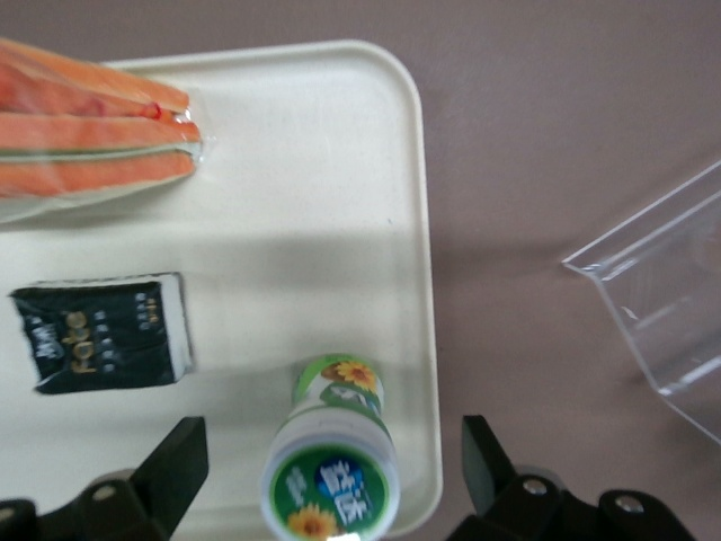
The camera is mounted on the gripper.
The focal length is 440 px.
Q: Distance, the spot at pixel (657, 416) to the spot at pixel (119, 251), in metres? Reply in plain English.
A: The distance is about 0.317 m.
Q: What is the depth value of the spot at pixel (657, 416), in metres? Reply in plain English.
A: I'd estimate 0.252 m.
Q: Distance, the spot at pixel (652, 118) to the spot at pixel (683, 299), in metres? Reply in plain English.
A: Best guess: 0.100 m.
